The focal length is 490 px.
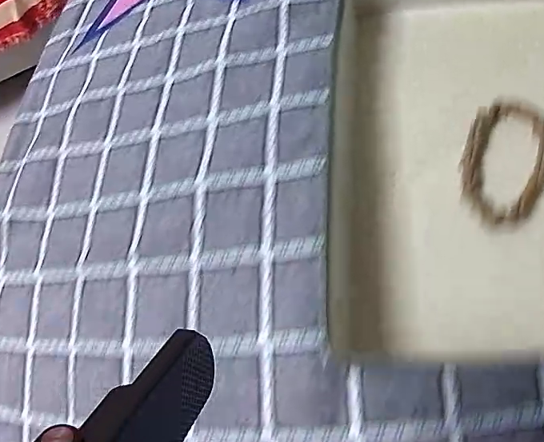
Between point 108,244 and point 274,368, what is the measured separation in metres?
0.12

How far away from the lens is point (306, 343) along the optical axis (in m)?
0.21

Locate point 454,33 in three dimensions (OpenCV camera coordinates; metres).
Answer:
(0.097, -0.105, 0.246)

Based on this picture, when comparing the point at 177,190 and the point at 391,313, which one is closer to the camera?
the point at 391,313

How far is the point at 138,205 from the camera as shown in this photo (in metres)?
0.28

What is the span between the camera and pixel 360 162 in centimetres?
23.0

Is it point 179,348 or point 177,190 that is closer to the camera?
point 179,348

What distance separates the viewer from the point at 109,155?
0.986ft

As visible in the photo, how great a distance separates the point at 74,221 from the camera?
0.29 m

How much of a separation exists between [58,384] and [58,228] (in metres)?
0.09

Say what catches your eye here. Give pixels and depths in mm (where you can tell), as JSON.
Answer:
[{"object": "braided ring", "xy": [509, 161]}, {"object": "tray", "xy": [355, 157], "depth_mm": 230}, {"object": "worktop", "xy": [156, 205], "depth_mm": 270}]

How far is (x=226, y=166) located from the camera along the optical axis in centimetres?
26.4

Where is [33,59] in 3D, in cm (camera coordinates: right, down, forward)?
(-61.9, -37.2, 108.5)

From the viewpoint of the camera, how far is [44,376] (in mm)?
255

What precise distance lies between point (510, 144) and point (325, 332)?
124mm

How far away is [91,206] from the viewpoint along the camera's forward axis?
0.29 metres

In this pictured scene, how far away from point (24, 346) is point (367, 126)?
23.7cm

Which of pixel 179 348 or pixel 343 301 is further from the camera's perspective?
pixel 343 301
